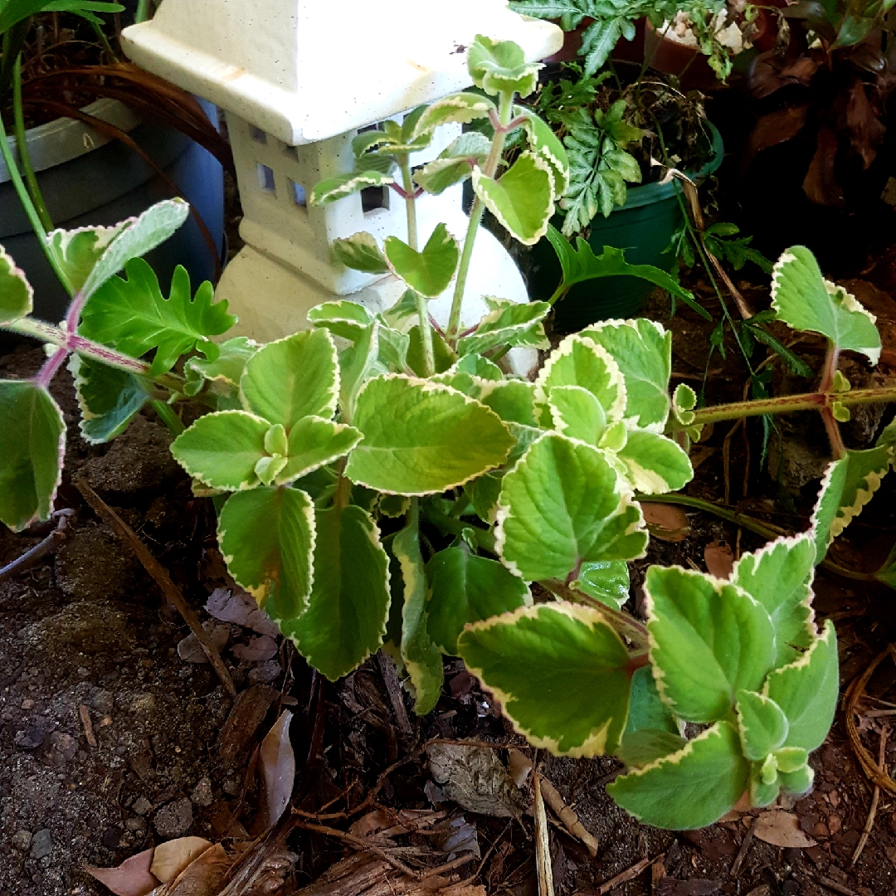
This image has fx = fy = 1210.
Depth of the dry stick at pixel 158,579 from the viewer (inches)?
around 23.5 inches
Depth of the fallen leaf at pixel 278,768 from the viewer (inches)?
around 21.8 inches
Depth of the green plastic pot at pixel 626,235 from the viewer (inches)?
around 29.5 inches
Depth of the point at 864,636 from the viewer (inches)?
around 25.5 inches
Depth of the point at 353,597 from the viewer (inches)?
around 19.0 inches
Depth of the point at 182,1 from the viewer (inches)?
around 21.4 inches
